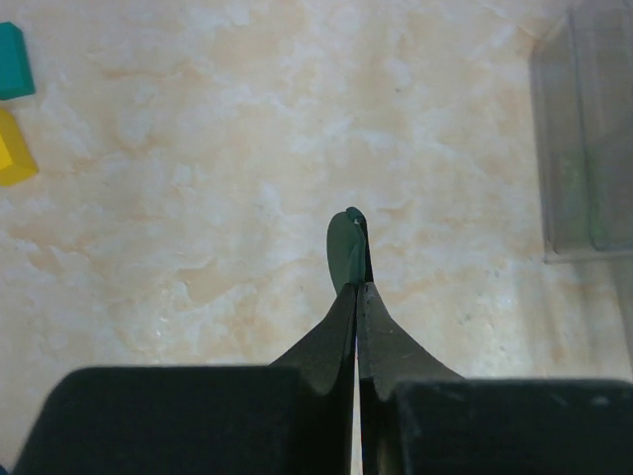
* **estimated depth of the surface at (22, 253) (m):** 0.322
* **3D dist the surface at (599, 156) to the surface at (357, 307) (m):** 0.208
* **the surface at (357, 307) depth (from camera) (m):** 0.116
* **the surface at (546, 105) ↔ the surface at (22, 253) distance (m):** 0.395
